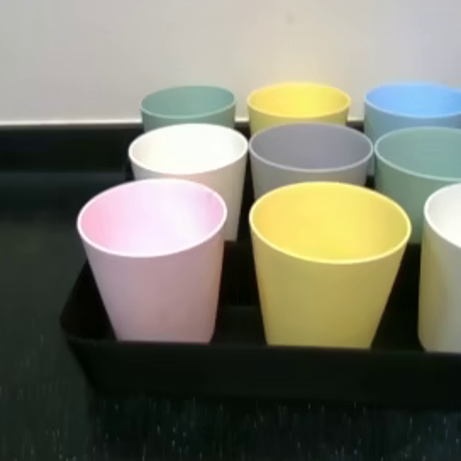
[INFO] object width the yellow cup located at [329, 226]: 6.3 centimeters
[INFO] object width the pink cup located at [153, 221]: 6.4 centimeters
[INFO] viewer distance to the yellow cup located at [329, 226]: 29.3 centimeters
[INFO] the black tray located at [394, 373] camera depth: 25.5 centimeters
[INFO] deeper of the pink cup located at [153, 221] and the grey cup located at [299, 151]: the grey cup
